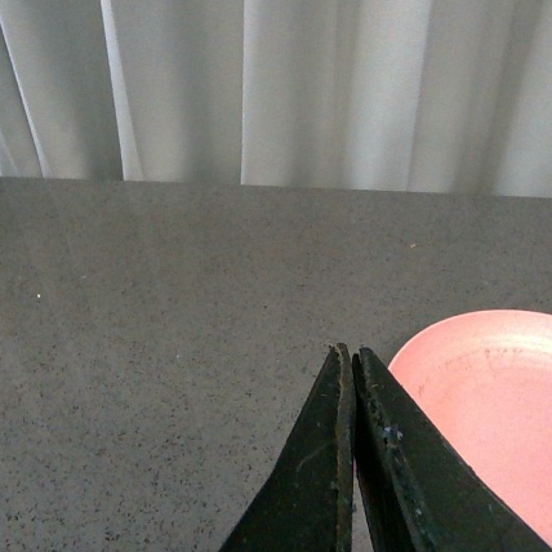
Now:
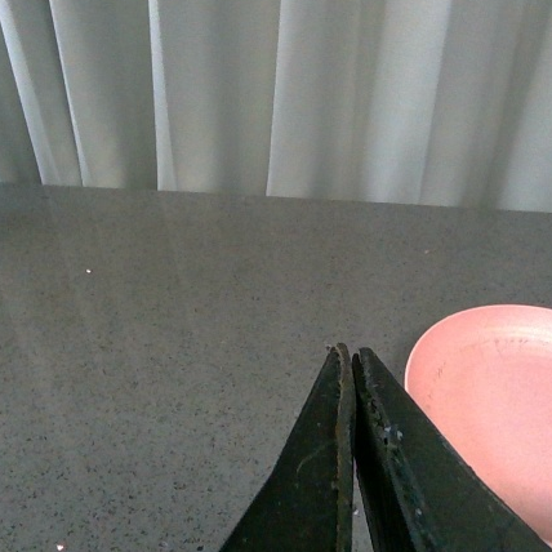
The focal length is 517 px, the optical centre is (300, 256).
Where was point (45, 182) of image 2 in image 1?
[2, 173]
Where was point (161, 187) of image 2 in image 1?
[127, 176]
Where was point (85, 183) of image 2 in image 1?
[45, 173]
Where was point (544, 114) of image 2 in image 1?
[544, 89]
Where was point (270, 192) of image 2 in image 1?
[244, 180]
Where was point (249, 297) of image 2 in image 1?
[212, 301]
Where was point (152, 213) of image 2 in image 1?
[115, 206]
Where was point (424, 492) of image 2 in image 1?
on the gripper
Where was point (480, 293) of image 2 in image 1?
[471, 293]
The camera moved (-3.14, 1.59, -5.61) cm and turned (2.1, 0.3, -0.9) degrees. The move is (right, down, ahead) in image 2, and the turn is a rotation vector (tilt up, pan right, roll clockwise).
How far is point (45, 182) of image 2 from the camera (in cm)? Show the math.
Match in image 1: (2, 173)
Lens distortion: small
Without the rotation = (2, 173) rotated by (-2.1, -0.3, 0.9) degrees = (1, 187)
Shift in x = 1 - 45 = -44 px
Pixels from centre = 1 - 300 = -299 px
Depth = (focal length * move right - pixels from centre * move ahead) / shift = (517 * (-3.14) - (-299) * (-5.61)) / (-44) = (-1623.38 - 1677.39) / (-44) = -3300.77 / (-44) = 75.0 cm
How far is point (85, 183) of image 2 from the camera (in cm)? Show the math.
Match in image 1: (45, 173)
Lens distortion: small
Without the rotation = (45, 173) rotated by (-2.1, -0.3, 0.9) degrees = (44, 188)
Shift in x = 44 - 85 = -41 px
Pixels from centre = 44 - 300 = -256 px
Depth = (focal length * move right - pixels from centre * move ahead) / shift = (517 * (-3.14) - (-256) * (-5.61)) / (-41) = (-1623.38 - 1436.16) / (-41) = -3059.54 / (-41) = 74.6 cm
